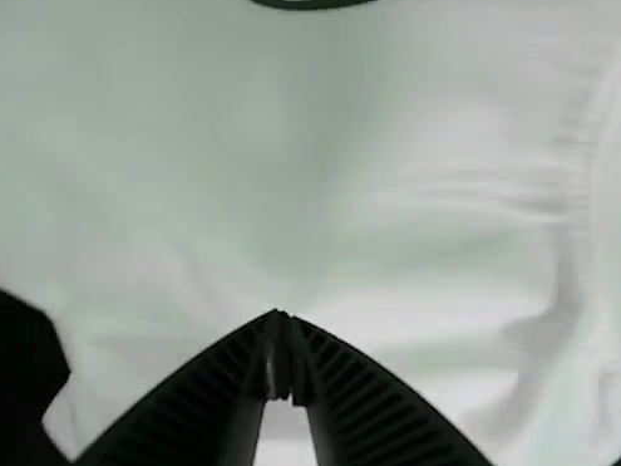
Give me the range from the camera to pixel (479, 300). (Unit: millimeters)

Close to 167 mm.

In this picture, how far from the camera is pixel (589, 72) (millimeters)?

153 mm, roughly.

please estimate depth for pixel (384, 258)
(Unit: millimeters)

I'd estimate 163 mm.

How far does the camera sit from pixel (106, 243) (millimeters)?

Maybe 160 mm.

